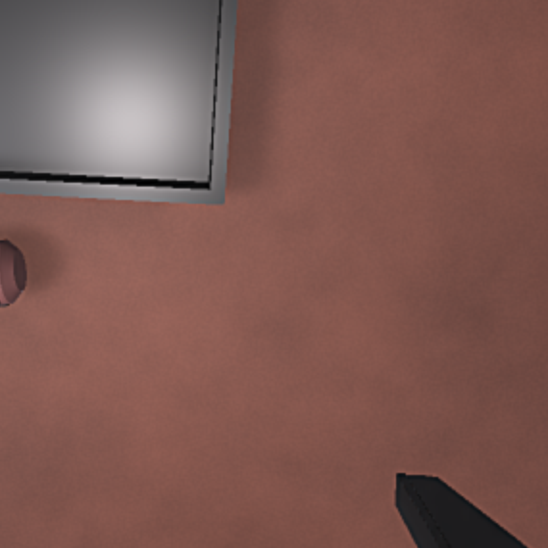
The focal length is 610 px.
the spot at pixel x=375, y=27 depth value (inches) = 7
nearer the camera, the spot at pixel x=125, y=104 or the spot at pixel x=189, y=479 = spot at pixel x=125, y=104
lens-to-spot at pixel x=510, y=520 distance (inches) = 9
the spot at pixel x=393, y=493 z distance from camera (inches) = 8
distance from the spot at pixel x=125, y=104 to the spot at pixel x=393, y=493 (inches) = 6
